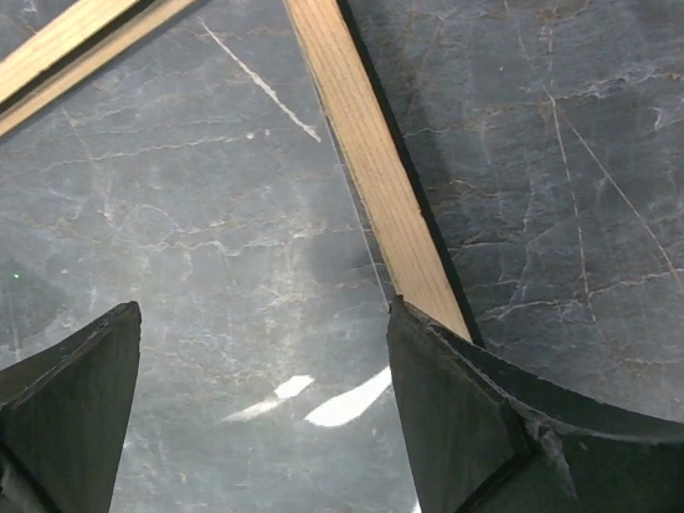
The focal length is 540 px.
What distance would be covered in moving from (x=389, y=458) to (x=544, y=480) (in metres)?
0.14

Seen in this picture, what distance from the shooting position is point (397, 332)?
13.7 centimetres

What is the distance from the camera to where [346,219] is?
19.4cm

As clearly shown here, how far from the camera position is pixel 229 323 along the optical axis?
214mm

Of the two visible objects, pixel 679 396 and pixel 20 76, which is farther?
pixel 20 76

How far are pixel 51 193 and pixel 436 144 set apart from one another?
0.570 ft

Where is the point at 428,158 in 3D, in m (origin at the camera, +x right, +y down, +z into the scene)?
(0.028, -0.033, 0.184)

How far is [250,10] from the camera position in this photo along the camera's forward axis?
0.20 meters

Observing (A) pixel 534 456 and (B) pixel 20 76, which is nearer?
(A) pixel 534 456

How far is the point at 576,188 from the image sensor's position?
0.566 feet

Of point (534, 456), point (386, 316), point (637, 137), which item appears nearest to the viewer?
point (534, 456)

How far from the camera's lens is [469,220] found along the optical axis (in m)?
0.18

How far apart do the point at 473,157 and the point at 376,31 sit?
5.3cm

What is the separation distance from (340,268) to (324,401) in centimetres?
5.2

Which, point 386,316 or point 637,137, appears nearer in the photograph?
point 637,137

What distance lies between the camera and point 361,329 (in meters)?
0.20

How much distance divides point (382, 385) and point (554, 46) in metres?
0.12

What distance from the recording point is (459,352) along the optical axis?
0.350ft

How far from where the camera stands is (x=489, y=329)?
185 mm

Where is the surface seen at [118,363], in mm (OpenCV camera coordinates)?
(-52, 25, 119)

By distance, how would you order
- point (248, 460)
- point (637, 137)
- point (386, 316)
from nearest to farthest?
point (637, 137)
point (386, 316)
point (248, 460)

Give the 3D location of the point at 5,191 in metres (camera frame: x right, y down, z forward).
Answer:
(-0.165, -0.032, 0.243)

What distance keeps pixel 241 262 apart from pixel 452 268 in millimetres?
79
